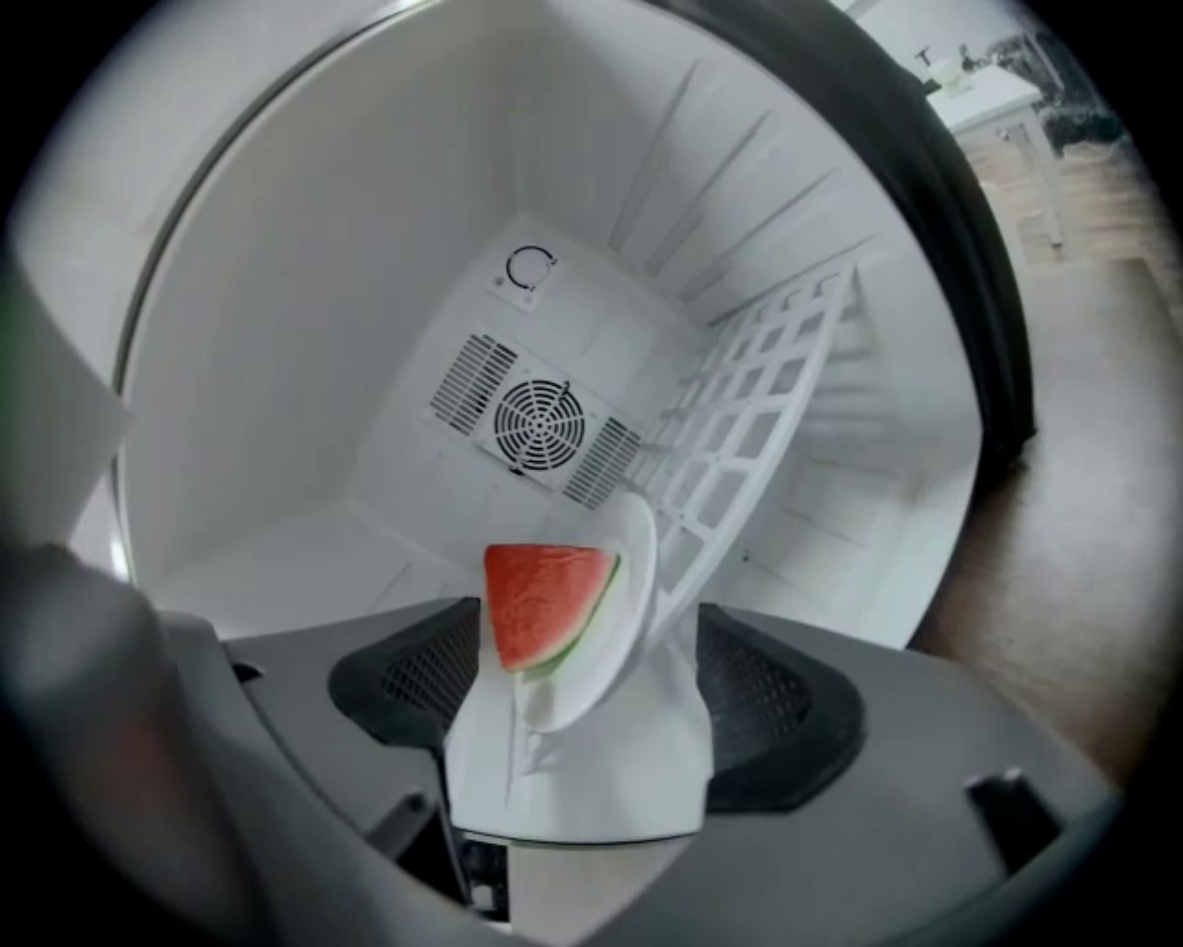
Operator: Find the true width of the round fan vent seen at (540, 415).
A) 4.5 cm
B) 8.2 cm
C) 14.9 cm
D) 2.5 cm
Robot: B
Operator: Straight-line distance, the round fan vent seen at (540, 415) to the white plate seen at (621, 609)?
A) 18.0 cm
B) 12.1 cm
C) 8.1 cm
Robot: A
